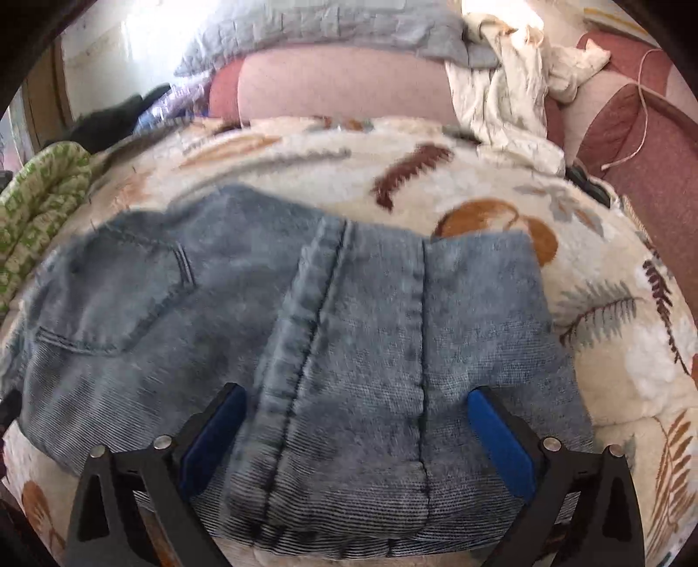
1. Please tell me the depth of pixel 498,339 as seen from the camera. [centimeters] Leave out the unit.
11.2
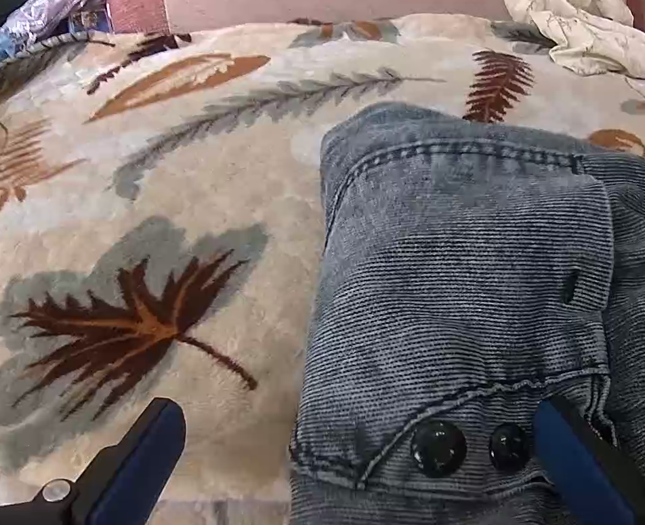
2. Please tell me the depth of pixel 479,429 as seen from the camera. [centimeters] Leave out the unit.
9.0
